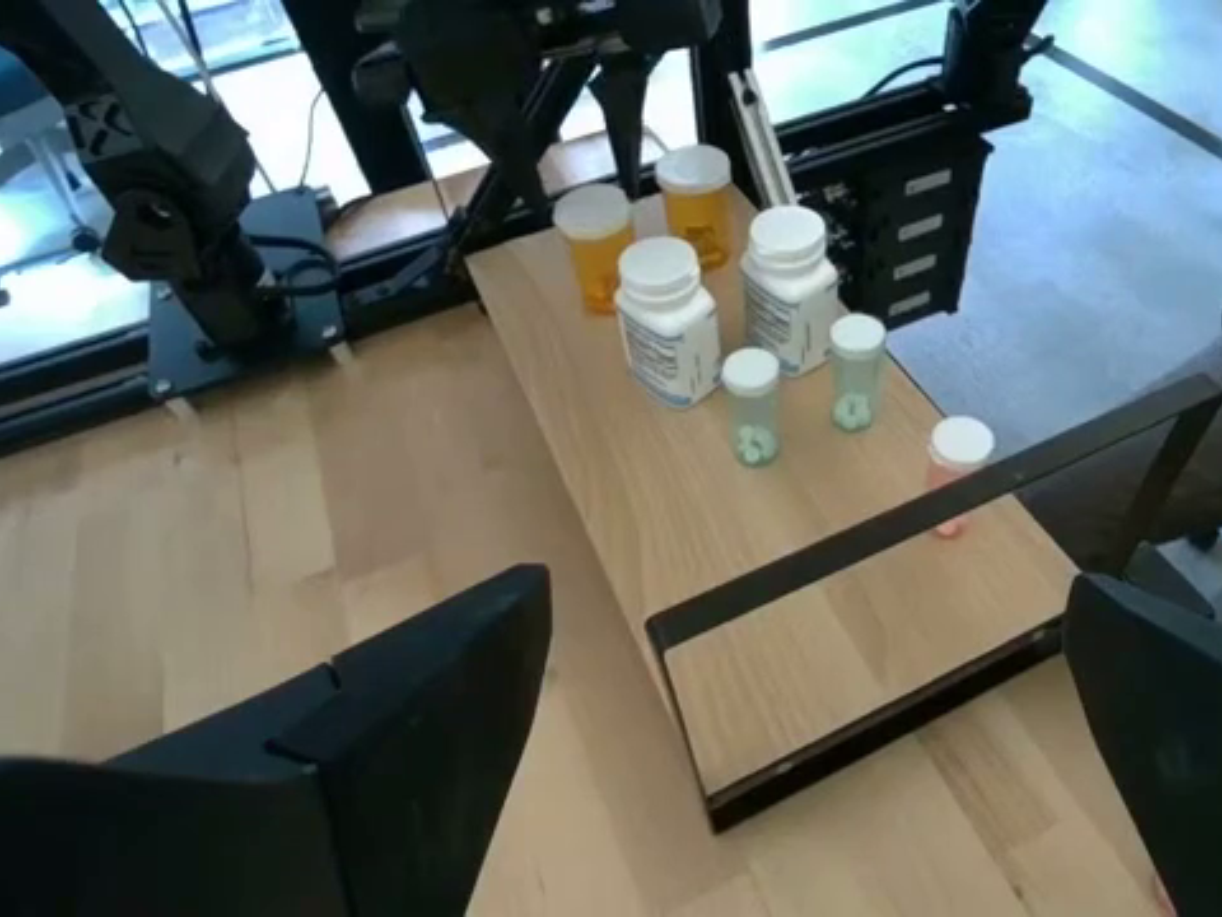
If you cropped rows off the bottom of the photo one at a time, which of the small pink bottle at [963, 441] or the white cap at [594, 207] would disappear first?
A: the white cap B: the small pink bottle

B

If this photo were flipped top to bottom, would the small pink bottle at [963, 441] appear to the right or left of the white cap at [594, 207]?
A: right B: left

A

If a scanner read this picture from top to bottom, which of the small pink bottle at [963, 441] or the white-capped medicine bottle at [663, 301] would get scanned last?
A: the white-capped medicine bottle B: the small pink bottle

B

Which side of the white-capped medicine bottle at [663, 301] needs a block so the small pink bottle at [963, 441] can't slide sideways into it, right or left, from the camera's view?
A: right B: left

A

